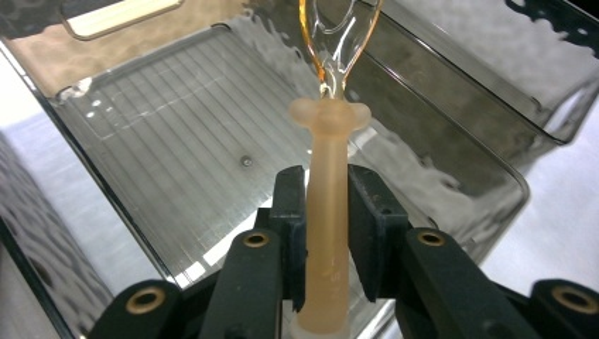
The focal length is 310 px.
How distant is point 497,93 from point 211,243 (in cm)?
29.0

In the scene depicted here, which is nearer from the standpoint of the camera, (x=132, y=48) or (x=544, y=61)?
(x=132, y=48)

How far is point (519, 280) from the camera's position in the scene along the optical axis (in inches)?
8.24

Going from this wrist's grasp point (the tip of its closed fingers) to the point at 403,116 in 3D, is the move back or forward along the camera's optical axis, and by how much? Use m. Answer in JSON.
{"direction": "forward", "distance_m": 0.071}

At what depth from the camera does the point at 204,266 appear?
180 mm

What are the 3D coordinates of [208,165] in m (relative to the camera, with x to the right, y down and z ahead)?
(-0.062, -0.003, 0.210)

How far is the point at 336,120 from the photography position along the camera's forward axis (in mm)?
81

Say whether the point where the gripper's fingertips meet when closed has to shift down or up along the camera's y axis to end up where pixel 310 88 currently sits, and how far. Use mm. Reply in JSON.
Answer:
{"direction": "up", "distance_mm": 74}

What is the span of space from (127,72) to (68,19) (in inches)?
1.89

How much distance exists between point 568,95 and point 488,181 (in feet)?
0.619

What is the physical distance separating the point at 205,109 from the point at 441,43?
0.810 feet

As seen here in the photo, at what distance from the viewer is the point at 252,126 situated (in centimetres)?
23.1

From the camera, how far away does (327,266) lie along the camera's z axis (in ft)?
0.272

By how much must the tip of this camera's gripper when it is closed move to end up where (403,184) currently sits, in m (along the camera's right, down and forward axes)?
(0.068, 0.003, 0.116)

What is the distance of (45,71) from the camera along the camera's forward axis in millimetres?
205

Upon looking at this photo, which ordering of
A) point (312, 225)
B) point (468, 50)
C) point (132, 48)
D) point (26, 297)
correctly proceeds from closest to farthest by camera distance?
point (312, 225) < point (26, 297) < point (132, 48) < point (468, 50)

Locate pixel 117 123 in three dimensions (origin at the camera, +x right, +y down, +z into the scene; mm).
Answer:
(-127, -33, 214)

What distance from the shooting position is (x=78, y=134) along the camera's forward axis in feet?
0.670

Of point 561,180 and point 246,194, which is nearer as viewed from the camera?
point 246,194

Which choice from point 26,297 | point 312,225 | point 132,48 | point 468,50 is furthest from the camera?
point 468,50

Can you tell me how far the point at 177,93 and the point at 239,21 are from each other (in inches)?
3.65

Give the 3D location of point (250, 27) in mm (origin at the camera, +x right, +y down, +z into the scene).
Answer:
(-43, -127, 272)

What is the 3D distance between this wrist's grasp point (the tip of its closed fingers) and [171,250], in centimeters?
11.5

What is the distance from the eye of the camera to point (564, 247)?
0.227 metres

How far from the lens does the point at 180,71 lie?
9.65 inches

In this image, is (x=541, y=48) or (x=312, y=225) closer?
(x=312, y=225)

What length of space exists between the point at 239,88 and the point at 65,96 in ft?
0.403
